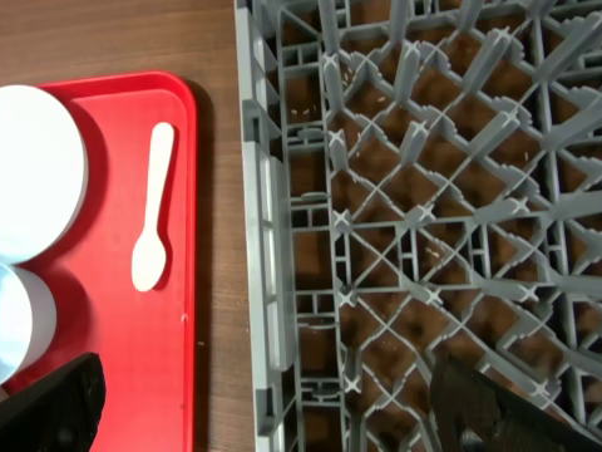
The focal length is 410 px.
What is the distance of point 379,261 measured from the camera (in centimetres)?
33.9

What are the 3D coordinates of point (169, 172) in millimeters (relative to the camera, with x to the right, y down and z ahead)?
(-126, -51, 381)

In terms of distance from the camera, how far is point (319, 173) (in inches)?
14.09

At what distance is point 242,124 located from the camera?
27.4cm

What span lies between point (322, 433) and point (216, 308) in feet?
0.456

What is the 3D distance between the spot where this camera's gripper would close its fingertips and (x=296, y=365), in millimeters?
256

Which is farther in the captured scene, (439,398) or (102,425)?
(102,425)

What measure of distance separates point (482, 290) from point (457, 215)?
0.061 m

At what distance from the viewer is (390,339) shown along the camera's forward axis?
0.340 metres

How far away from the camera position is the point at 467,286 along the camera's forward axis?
32.4cm

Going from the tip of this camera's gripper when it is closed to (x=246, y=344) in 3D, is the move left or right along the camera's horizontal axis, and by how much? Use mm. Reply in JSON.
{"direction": "left", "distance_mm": 41}

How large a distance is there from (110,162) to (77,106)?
0.251 feet

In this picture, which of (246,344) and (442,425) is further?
(246,344)

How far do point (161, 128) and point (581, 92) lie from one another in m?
0.345

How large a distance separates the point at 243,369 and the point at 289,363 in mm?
63

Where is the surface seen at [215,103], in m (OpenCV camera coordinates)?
(-0.082, -0.117, 0.382)

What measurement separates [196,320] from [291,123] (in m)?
0.199

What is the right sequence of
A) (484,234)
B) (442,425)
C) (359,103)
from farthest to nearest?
(359,103) > (484,234) > (442,425)

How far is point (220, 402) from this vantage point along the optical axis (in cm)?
35.8

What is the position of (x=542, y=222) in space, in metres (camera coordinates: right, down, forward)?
(0.181, -0.002, 0.321)

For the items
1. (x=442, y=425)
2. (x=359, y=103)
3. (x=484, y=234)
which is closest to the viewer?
(x=442, y=425)

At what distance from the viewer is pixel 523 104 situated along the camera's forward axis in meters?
0.336

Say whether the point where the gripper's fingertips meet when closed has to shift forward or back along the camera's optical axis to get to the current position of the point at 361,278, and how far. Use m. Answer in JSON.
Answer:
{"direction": "forward", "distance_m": 0.241}

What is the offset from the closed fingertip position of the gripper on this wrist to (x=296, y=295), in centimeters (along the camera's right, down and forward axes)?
(0.4, 2.4, 24.9)

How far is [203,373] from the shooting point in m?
0.363

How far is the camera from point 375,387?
0.334 metres

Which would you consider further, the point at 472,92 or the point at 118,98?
the point at 118,98
